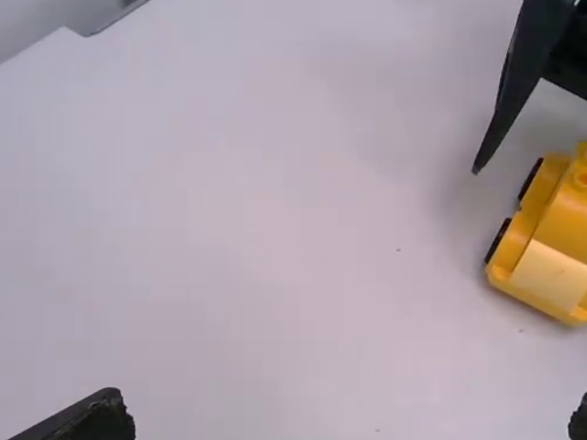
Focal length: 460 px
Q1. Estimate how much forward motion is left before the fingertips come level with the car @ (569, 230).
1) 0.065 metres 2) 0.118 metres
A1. 2

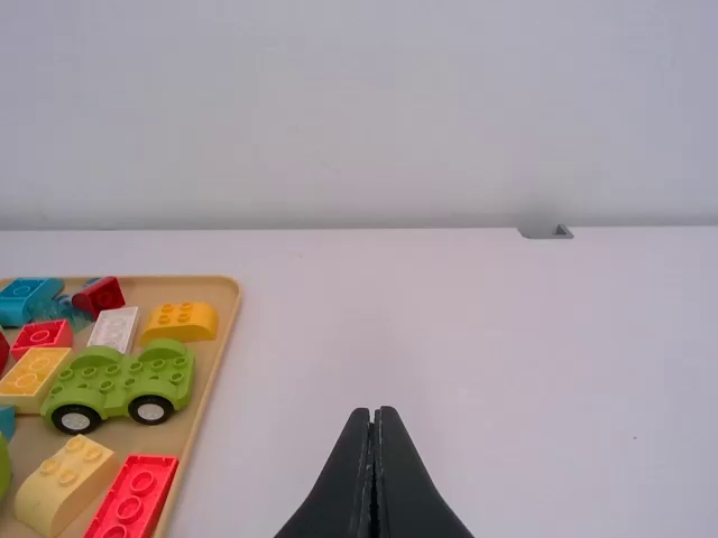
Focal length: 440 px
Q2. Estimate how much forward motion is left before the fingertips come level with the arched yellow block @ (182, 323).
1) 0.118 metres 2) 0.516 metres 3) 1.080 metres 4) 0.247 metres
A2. 4

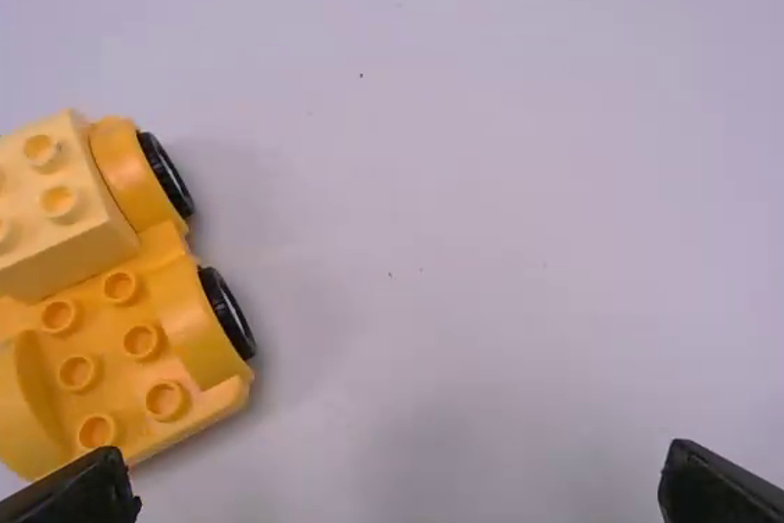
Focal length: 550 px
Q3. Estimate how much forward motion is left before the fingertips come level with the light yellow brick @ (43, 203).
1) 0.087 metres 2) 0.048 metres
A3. 2

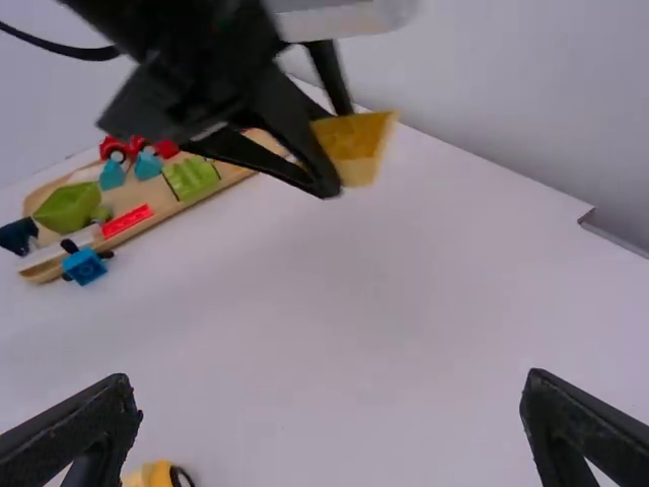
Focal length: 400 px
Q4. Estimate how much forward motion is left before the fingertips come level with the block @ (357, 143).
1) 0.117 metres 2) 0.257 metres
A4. 1

